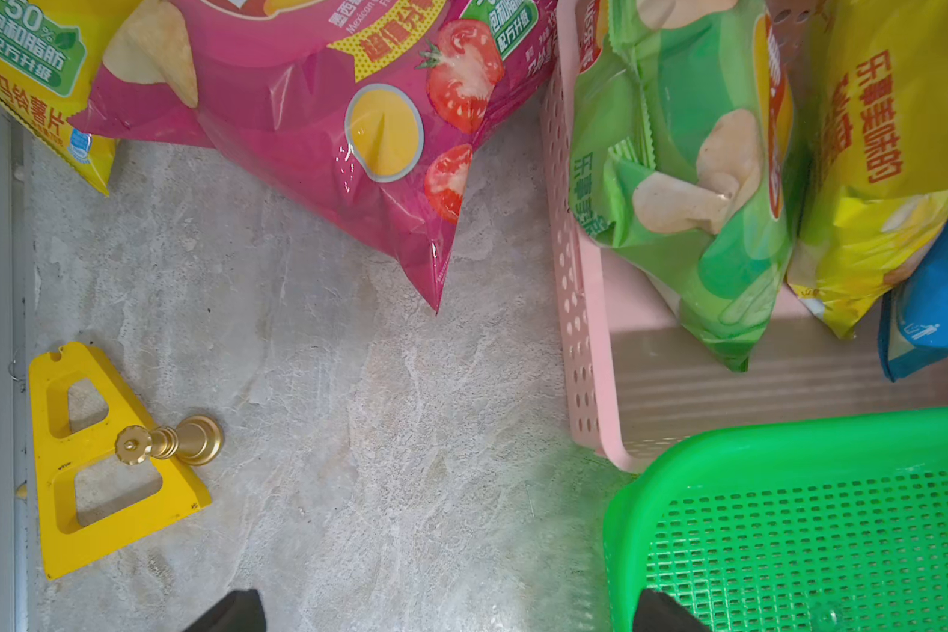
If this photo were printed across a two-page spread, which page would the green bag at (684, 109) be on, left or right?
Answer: right
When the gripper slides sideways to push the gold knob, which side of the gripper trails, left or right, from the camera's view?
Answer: right
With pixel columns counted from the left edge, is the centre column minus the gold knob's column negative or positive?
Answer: positive
